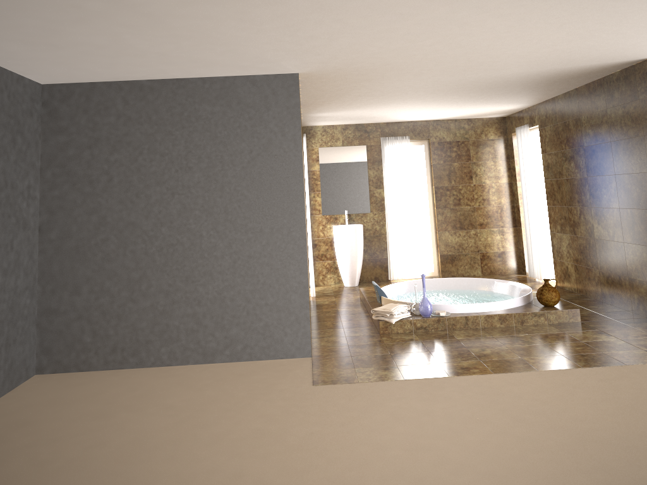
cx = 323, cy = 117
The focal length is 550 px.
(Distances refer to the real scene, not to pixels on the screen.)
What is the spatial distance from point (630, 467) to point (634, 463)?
0.18 feet

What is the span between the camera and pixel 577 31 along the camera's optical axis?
4.15 m

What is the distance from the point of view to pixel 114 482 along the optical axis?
273cm

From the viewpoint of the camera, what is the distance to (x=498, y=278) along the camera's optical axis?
8264 mm

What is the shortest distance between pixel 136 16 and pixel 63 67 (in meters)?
1.46

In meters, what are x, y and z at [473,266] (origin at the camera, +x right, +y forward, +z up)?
(2.36, 8.59, -2.35)

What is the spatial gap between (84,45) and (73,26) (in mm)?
428

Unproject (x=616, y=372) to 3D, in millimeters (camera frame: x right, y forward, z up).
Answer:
(2106, 3927, -1837)

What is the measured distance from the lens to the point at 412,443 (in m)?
2.99

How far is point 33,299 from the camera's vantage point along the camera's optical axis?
462 centimetres

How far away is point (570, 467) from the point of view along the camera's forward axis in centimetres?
265

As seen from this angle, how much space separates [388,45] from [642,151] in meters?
2.99

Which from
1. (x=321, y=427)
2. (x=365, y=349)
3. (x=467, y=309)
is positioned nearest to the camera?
(x=321, y=427)

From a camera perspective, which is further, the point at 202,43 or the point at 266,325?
the point at 266,325

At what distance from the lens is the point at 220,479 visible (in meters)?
2.70

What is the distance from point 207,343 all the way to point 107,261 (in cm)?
112

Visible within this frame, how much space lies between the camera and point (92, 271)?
4.73 m

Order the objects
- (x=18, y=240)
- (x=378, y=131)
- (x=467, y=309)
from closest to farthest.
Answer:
1. (x=18, y=240)
2. (x=467, y=309)
3. (x=378, y=131)

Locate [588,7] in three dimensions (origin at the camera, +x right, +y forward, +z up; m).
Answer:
(1.74, 3.59, 0.72)

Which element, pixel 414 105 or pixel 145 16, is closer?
pixel 145 16

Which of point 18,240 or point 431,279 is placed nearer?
point 18,240

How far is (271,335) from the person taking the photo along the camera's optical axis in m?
4.70

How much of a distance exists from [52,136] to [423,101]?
14.2 feet
